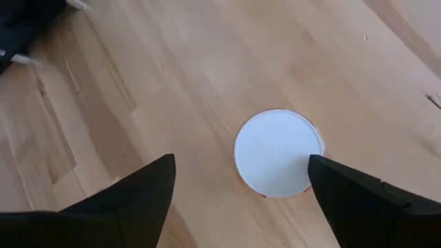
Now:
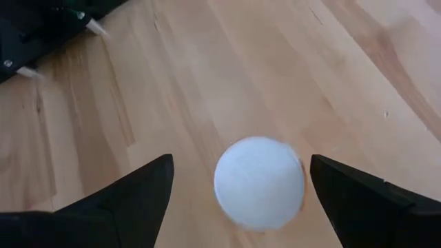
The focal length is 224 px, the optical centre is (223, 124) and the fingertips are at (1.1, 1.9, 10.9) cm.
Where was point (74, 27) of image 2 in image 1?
[53, 6]
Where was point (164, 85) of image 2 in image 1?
[154, 50]
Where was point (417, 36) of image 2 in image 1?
out of view
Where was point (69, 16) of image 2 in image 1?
out of view
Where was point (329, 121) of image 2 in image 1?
[313, 54]
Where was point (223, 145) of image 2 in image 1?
[224, 105]
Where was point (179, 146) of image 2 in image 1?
[179, 106]
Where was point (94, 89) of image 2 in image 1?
[89, 64]
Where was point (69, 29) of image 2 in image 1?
[50, 8]
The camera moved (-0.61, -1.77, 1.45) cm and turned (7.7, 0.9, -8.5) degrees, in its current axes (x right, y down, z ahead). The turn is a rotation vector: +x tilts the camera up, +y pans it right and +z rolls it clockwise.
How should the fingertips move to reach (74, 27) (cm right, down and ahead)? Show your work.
Same point in image 1: (53, 6)
Lens distortion: small
Without the rotation = (53, 6) rotated by (-7.7, -0.9, 8.5) degrees = (75, 19)
Parallax in y = 19 - 27 = -8 px, too small to triangulate
Depth by eye ~ 25.3 cm
Right of the camera ~ -17.1 cm
Down from the camera ~ -11.1 cm
From the fingertips = (right, down, depth) - fingertips = (-17.1, -11.1, 25.3) - (1.1, 1.9, 10.9) = (-18.2, -13.0, 14.4) cm
Between the fingers? no
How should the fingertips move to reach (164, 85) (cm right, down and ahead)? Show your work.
Same point in image 1: (154, 50)
Lens distortion: small, but the shift is too small to rely on once the turn is undone
Depth by eye ~ 22.0 cm
Right of the camera = (x - centre x) * depth / focal length = (164 - 223) * 22.0 / 224 = -5.8 cm
Down from the camera = (y - centre y) * depth / focal length = (85 - 124) * 22.0 / 224 = -3.8 cm
From the fingertips = (right, down, depth) - fingertips = (-5.8, -3.8, 22.0) - (1.1, 1.9, 10.9) = (-6.9, -5.7, 11.1) cm
Between the fingers? no
